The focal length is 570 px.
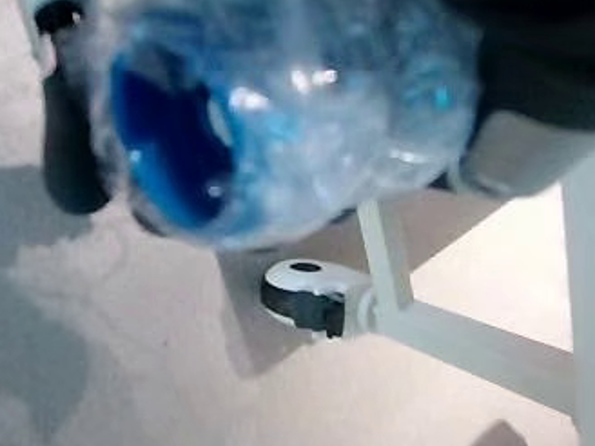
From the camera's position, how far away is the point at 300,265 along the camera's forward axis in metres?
0.72

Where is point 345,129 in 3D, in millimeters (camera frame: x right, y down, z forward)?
(7, -13, 82)

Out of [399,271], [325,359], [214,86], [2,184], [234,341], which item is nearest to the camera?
[214,86]

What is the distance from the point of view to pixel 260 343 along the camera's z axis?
0.75m

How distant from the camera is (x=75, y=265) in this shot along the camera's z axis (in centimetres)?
58.4

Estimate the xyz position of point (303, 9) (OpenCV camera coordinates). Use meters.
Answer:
(0.001, -0.027, 0.075)

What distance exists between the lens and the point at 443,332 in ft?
1.96

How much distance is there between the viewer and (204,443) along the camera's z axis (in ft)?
2.33

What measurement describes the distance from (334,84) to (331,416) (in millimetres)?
828

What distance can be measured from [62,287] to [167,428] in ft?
0.74

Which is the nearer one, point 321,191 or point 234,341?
point 321,191

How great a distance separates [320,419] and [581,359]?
0.59 metres

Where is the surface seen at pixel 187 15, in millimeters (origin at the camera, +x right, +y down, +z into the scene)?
(-14, -27, 74)

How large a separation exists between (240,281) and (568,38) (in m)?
0.66

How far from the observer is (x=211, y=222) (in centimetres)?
8.0

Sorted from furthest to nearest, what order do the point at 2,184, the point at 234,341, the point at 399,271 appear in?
1. the point at 234,341
2. the point at 399,271
3. the point at 2,184

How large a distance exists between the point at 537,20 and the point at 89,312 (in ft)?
1.97

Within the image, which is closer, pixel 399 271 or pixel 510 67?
pixel 510 67

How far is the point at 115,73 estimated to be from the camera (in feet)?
0.25

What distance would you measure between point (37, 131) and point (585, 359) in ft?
1.64

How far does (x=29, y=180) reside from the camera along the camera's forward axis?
1.798 feet

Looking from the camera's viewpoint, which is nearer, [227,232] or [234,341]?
[227,232]

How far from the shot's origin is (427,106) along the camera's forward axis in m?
0.09
